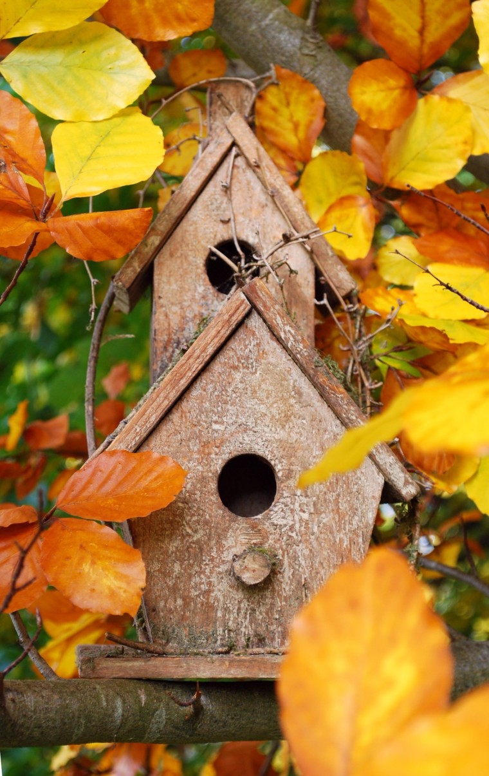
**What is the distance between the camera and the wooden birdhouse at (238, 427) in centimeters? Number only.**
67

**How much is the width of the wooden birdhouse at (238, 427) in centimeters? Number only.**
16

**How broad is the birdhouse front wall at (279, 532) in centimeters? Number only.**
14

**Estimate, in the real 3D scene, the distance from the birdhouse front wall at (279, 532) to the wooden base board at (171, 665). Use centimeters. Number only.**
10

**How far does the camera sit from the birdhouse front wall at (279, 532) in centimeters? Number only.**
66

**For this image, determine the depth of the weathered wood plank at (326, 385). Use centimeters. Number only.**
66

